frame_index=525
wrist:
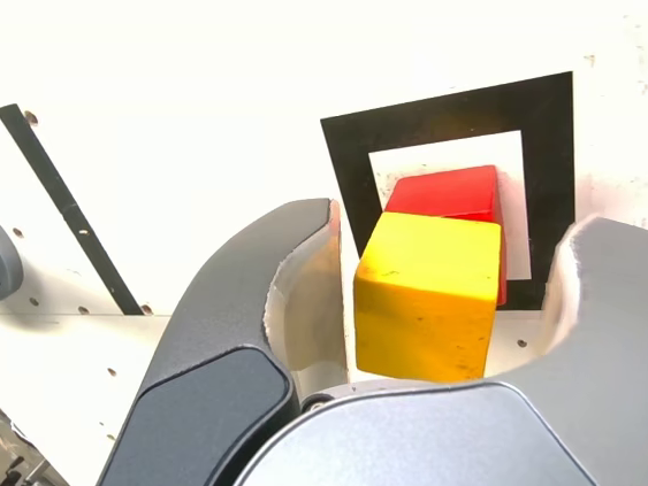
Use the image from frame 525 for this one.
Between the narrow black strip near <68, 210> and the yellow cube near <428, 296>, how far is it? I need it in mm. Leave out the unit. 248
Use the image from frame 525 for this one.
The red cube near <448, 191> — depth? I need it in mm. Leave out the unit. 172
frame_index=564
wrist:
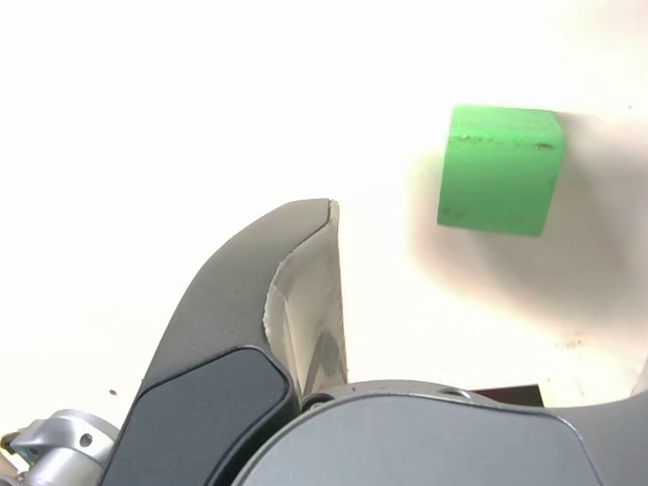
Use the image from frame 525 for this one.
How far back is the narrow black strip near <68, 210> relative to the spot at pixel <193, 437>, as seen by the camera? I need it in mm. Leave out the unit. 220
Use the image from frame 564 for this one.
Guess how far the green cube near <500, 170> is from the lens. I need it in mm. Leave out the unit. 161
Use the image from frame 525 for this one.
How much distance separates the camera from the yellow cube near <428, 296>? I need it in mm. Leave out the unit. 125
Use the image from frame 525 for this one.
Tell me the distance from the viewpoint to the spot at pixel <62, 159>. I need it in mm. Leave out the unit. 260
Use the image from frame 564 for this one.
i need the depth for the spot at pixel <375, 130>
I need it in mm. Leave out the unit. 207
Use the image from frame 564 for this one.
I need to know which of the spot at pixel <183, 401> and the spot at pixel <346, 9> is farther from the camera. spot at pixel <346, 9>
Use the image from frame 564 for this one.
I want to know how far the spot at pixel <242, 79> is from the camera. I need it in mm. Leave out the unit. 213
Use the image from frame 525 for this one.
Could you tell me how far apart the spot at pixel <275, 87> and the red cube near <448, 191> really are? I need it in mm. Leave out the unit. 86
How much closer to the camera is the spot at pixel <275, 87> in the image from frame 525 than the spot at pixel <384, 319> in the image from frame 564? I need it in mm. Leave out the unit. 66
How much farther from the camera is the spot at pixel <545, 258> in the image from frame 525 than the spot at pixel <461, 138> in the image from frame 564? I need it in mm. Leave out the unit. 33
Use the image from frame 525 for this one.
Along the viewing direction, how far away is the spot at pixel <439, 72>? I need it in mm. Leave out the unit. 168
